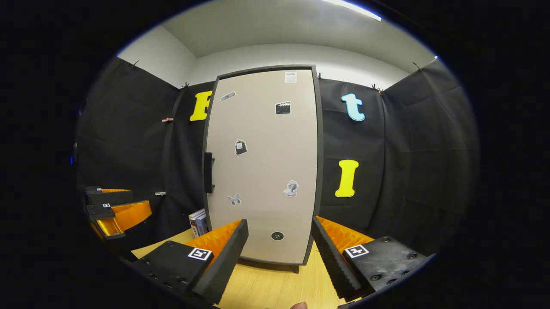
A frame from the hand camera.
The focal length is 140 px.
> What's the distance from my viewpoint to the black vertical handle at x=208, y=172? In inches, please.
I'd estimate 15 in.
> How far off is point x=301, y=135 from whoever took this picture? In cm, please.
Depth: 36 cm.
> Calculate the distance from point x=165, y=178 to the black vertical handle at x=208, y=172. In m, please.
I get 0.85 m.
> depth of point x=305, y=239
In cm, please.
The depth is 35 cm.
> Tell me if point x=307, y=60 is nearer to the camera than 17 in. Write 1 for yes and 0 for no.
0
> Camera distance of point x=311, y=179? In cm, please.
That's 35 cm.
